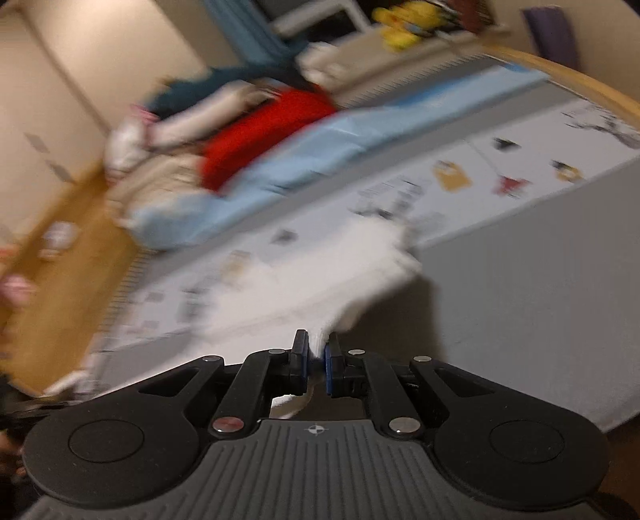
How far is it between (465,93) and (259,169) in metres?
0.773

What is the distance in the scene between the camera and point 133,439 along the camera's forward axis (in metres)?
0.045

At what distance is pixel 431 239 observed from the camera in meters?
0.511

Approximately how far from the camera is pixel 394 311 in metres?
0.452

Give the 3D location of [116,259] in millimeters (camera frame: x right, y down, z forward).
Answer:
(-1007, -44, 1259)

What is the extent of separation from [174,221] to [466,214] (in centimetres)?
108.4

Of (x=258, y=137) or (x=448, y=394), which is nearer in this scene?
(x=448, y=394)

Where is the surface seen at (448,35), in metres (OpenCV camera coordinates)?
(0.614, -1.096, 0.993)

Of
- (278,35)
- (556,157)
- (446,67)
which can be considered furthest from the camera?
(278,35)

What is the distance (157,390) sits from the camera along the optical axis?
0.227 ft

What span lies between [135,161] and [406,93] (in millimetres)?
1214

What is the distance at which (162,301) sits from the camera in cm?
95.9

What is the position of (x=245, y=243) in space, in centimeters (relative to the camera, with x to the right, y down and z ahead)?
(-22.0, -7.7, 89.7)

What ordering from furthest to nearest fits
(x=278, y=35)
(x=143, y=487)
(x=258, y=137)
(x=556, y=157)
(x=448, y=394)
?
(x=278, y=35), (x=258, y=137), (x=556, y=157), (x=448, y=394), (x=143, y=487)

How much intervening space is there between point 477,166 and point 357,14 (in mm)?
1906

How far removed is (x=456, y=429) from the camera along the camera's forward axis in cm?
5.3

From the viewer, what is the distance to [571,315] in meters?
0.282

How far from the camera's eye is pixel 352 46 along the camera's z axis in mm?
1586

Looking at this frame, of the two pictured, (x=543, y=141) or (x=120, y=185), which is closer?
(x=543, y=141)

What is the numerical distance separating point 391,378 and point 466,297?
37.5 cm

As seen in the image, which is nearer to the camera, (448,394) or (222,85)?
(448,394)

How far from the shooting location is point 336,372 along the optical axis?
0.311 feet

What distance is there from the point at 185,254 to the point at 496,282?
3.601 feet
